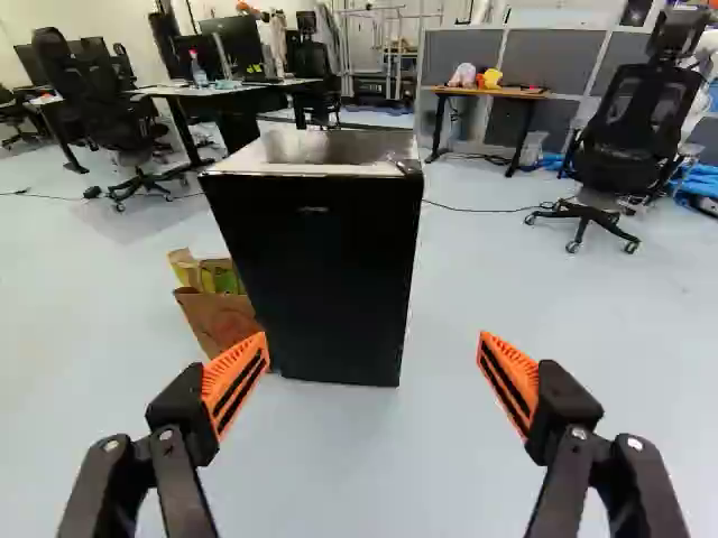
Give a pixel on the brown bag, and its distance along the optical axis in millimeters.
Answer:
[215, 323], 1006 millimeters

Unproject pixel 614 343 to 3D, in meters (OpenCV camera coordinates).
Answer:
(1.048, 0.276, 1.133)

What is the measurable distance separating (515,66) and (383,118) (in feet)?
8.692

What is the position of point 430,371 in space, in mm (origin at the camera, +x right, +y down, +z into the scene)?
(235, 360, 1046)

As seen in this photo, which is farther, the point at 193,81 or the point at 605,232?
the point at 193,81

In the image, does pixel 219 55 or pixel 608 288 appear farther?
pixel 219 55

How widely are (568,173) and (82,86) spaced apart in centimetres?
336.1

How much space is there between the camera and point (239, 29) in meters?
2.057

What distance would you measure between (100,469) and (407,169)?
554 millimetres

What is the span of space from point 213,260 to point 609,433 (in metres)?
1.635

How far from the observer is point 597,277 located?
1.465 m

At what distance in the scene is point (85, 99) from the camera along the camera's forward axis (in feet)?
5.855

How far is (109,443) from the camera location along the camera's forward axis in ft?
0.328

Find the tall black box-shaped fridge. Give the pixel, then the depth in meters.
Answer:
[320,269], 0.656 meters

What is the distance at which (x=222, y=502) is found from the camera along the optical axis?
2.418ft

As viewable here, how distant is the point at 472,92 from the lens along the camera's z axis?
2.368m

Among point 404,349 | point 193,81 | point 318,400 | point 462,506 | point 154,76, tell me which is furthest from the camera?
point 154,76

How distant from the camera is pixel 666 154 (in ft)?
4.401

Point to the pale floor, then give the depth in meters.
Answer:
(359, 460), 0.820 meters

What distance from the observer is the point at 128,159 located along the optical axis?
223.5cm
